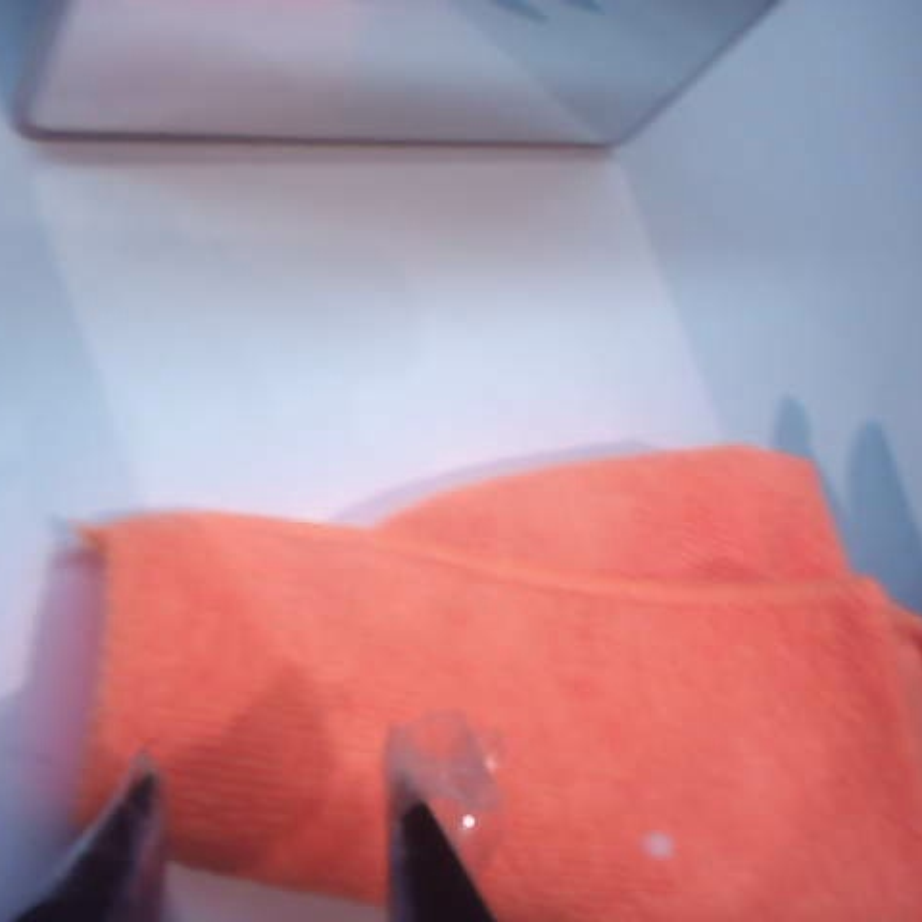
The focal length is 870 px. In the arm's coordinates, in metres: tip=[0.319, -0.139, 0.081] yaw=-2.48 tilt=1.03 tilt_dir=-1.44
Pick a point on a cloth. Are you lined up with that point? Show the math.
Cloth: pixel (536, 652)
Where the gripper would land if lowered straight down: (91, 792)
Offset right in the picture: about 0.072 m
Offset up in the picture: about 0.025 m
Picture right, in the arm's axes = (cos(yaw), sin(yaw)) = (cos(-2.48), sin(-2.48)) = (-0.789, -0.614)
Picture up, in the arm's axes = (-sin(yaw), cos(yaw)) = (0.614, -0.789)
Move = offset right * picture right + offset up * picture up = 0.072 * (-0.789, -0.614) + 0.025 * (0.614, -0.789) = (-0.041, -0.064) m
Goal = tip + move = (0.319, -0.139) + (-0.041, -0.064) = (0.278, -0.203) m
Length of the move = sqrt((-0.041)^2 + (-0.064)^2) = 0.076 m
Lined up (within 0.02 m)? 0.076 >= 0.02, so no
